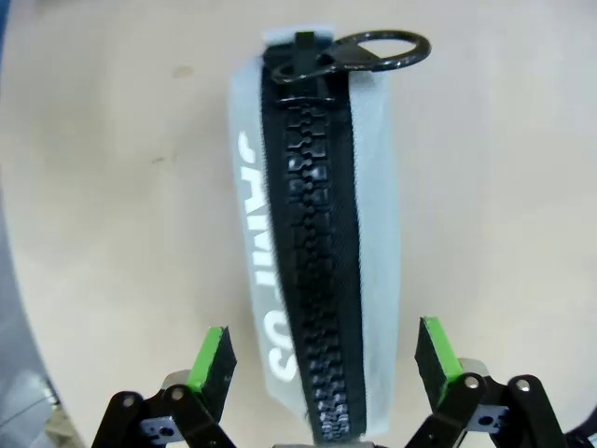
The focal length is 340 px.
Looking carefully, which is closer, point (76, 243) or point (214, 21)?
point (214, 21)

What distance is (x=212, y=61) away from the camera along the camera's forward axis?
0.19 metres

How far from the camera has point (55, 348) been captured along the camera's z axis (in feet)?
0.78

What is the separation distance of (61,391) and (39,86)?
282 mm

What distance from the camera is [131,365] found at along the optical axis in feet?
0.78

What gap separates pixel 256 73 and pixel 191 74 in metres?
0.10

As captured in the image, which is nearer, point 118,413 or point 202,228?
point 118,413

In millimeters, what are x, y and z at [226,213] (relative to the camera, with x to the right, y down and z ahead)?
(-46, -10, 210)

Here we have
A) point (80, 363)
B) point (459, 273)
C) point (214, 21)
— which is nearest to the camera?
point (214, 21)

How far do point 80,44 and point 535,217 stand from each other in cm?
35.9

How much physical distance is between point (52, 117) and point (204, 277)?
0.17 m

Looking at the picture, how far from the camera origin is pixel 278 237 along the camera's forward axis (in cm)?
12.1

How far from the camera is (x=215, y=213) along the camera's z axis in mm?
210

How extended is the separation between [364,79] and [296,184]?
0.05m

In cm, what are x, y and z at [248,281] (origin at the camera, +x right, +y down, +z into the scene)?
(-3.3, 3.4, 21.8)

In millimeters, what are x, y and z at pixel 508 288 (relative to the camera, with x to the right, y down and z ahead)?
(157, 45, 216)

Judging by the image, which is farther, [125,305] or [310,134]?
[125,305]

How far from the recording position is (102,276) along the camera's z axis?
221 millimetres

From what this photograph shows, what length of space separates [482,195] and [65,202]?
0.977ft

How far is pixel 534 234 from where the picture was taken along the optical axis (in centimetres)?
20.7

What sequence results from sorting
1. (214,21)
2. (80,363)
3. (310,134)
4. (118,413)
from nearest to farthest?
(118,413) → (310,134) → (214,21) → (80,363)

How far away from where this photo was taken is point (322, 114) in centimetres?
11.1

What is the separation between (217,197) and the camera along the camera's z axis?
0.681ft
